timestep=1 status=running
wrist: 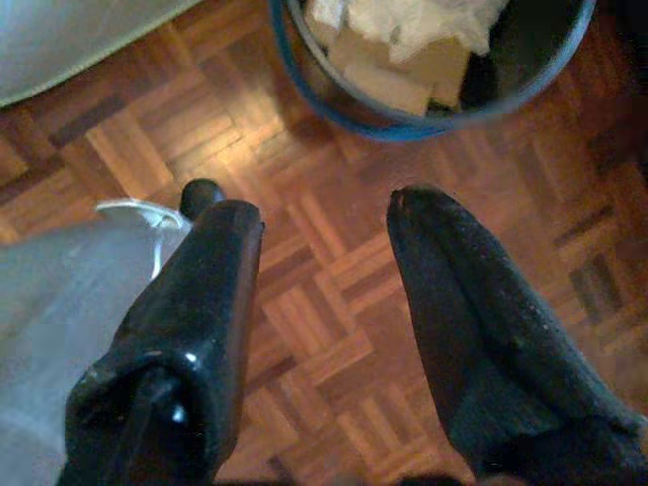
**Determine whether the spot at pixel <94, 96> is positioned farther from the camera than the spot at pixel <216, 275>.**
Yep.

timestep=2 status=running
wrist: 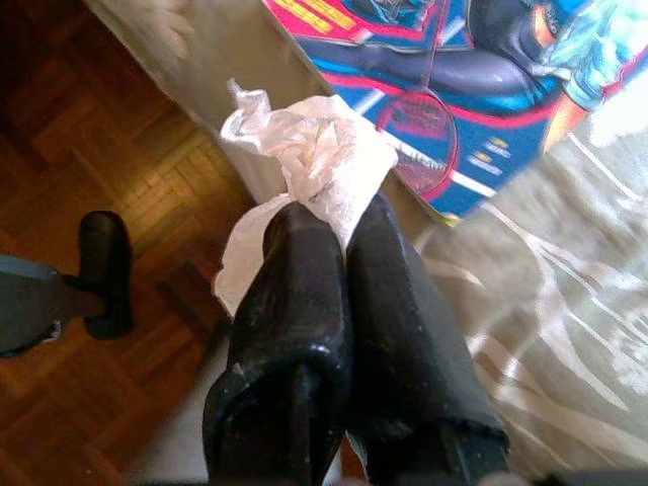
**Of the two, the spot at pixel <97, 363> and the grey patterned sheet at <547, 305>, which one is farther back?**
spot at pixel <97, 363>

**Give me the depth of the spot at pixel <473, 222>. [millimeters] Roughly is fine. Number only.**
215

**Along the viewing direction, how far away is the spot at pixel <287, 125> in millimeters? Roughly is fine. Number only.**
102

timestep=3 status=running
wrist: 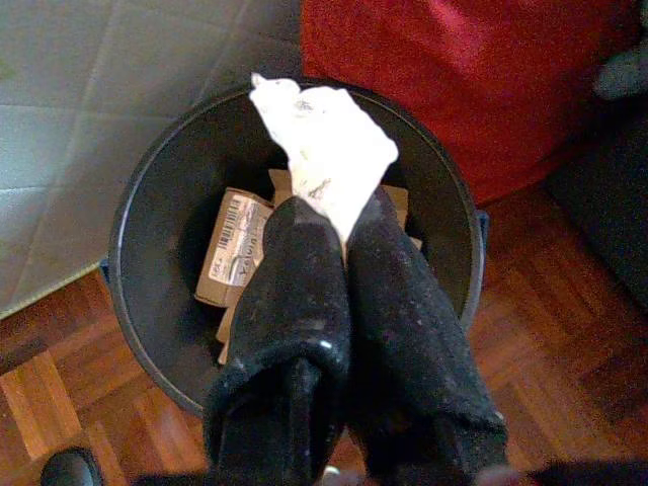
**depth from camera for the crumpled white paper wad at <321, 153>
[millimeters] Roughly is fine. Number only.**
86

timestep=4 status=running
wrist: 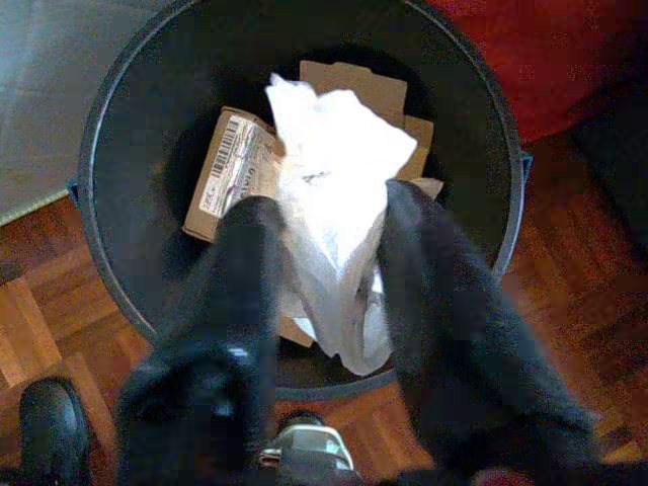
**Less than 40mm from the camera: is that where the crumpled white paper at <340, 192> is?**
Nope.

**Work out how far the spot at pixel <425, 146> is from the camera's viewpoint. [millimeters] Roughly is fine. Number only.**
357

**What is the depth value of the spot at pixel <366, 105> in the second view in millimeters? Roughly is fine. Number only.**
200

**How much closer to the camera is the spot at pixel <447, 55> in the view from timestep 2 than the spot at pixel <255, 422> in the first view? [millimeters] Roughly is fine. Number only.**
526

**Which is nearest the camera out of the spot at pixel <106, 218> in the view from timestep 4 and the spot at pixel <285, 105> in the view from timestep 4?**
spot at pixel <285, 105> in the view from timestep 4

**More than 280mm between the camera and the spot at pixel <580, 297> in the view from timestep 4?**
Yep.

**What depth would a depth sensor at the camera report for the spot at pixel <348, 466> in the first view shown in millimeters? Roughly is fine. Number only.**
762

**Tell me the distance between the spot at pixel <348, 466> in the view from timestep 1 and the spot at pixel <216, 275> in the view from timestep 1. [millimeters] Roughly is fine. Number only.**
816

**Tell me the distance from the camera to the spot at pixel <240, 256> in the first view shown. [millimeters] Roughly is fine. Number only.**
72

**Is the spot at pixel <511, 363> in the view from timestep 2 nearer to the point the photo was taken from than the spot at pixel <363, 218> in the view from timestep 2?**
Nope.

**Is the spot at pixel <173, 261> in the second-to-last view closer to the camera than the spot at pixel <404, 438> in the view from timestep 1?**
Yep.

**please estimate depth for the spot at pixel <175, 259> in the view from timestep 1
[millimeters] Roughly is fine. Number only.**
68

